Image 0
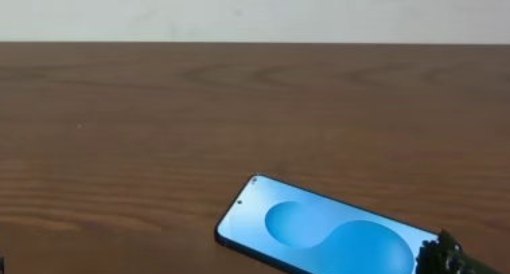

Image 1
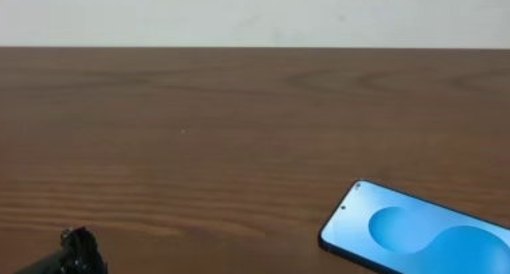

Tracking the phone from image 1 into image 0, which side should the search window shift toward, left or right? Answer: left
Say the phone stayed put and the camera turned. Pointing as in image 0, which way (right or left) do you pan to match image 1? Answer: left
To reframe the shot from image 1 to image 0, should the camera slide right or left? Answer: right
